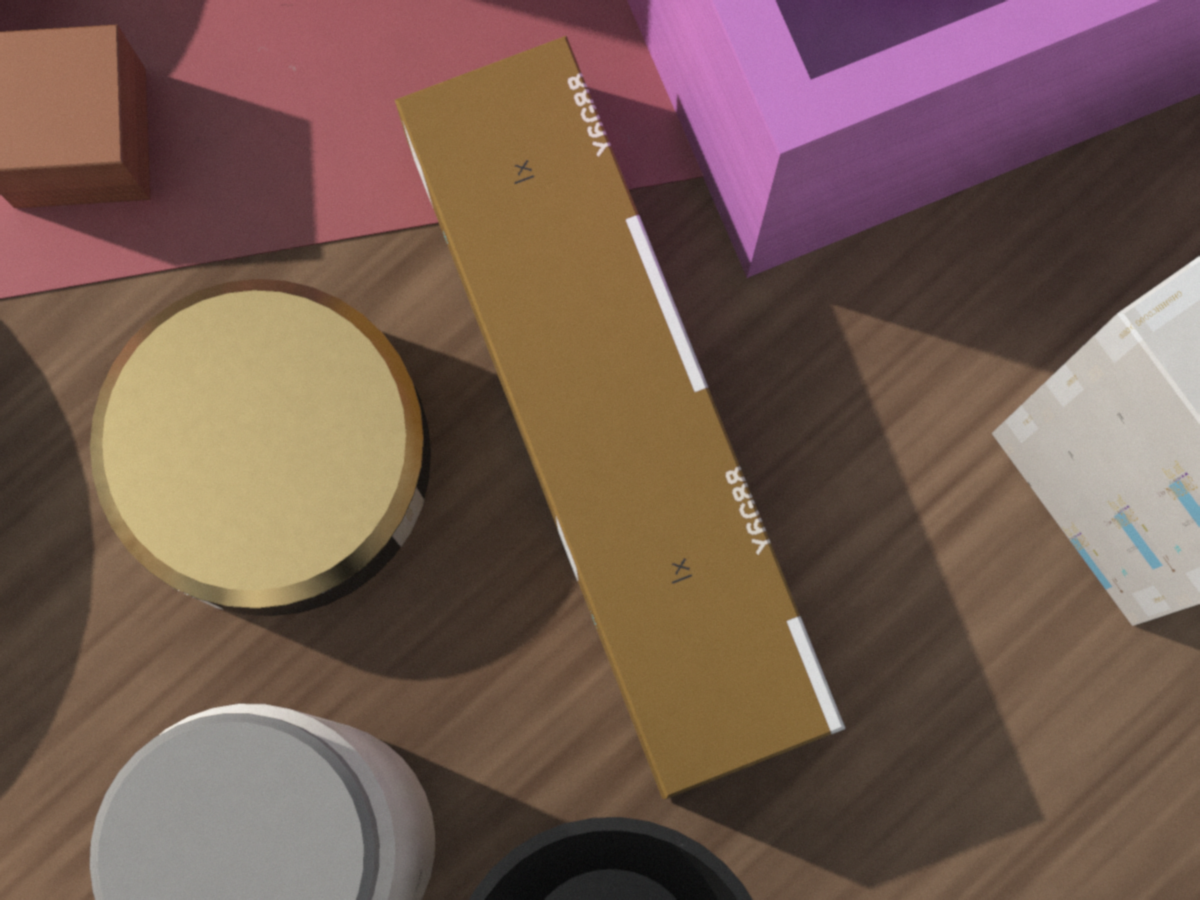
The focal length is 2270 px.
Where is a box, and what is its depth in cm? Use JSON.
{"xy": [617, 419], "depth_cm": 57.0}
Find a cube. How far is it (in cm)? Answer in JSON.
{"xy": [72, 118], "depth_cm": 58.5}
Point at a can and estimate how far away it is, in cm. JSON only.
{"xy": [261, 447], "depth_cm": 57.5}
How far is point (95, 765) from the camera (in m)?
0.598
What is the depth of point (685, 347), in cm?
57.3
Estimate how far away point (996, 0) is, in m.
0.626
